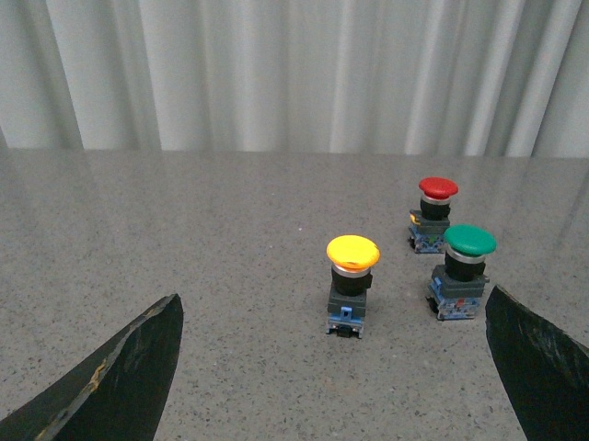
### Suppose you drive the end effector forward by 20 centimetres. Would you still come up short of the yellow cap? Yes or no?
No

### How far laterally do the gripper fingers have to travel to be aligned with the yellow cap, in cm? Roughly is fine.
Right 3 centimetres

### Quick one: lateral offset from the jaws to the green-capped button, in cm? Roughly is fine.
Right 12 centimetres

### How far to go forward till I'm level with the green-capped button, in cm? Roughly is fine.
Around 16 centimetres

